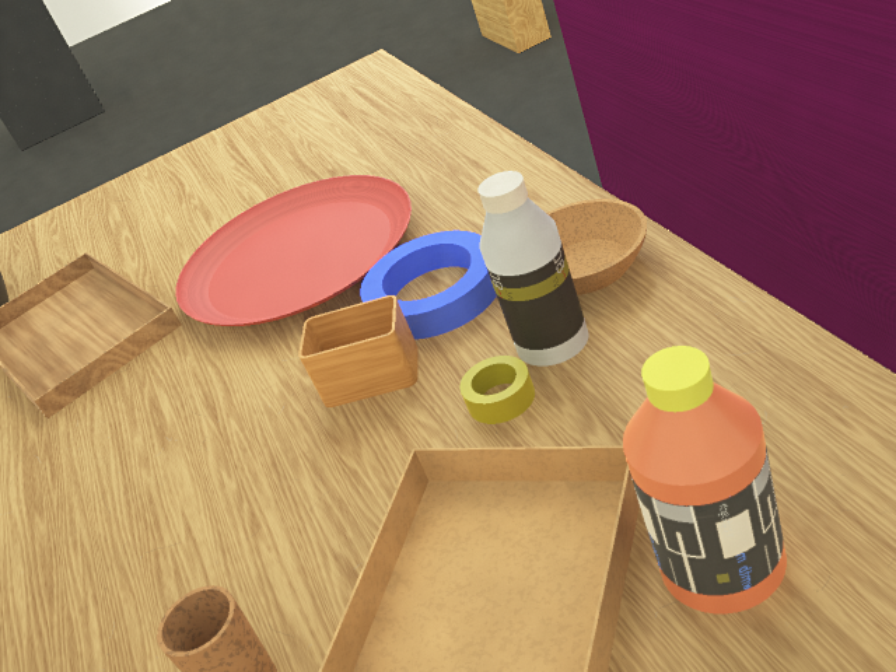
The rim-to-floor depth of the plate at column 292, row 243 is 15 mm.
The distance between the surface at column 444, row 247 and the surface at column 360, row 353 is 158 mm.
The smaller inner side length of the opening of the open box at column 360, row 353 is 46 mm.
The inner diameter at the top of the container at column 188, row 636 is 39 mm.
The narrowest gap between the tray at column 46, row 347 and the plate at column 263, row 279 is 7 mm.
